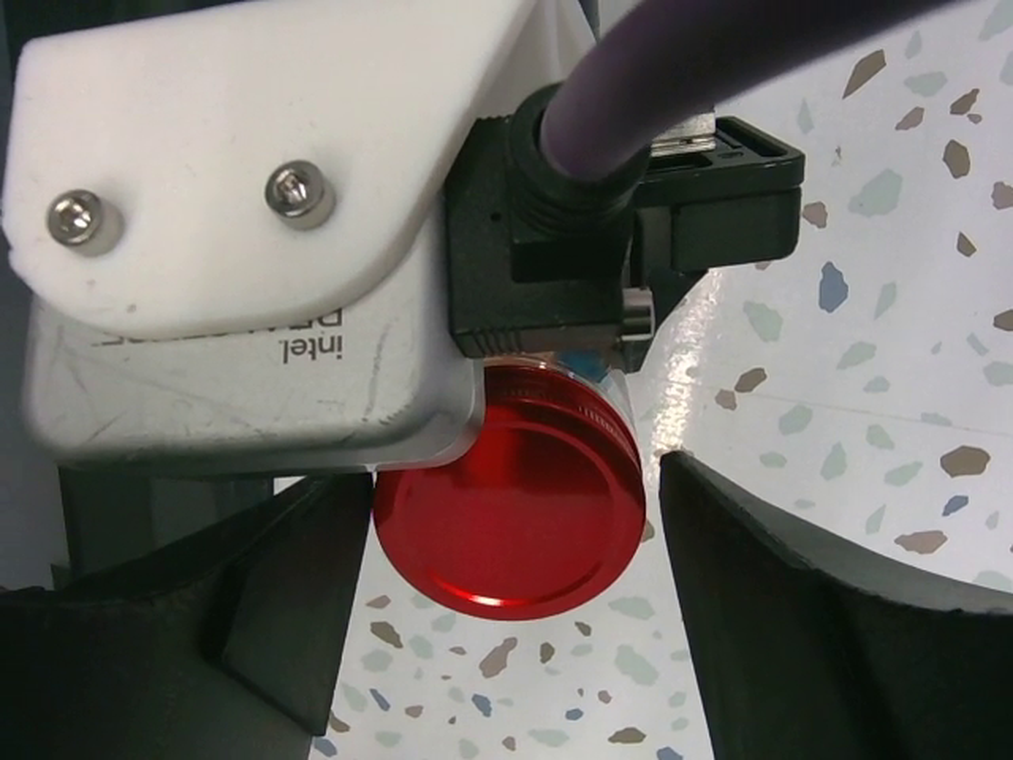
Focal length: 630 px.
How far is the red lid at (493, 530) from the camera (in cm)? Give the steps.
Real size ≈ 6.4 cm
Opposite edges: (427, 596), (614, 411)
Size in the image = √((614 − 427)² + (596 − 411)²) = 263 px
Depth = focal length × real size ÷ size in the image = 630 × 6.4 ÷ 263 = 15.3 cm
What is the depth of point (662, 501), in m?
0.15
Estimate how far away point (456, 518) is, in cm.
14.4
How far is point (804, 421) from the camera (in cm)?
26.4
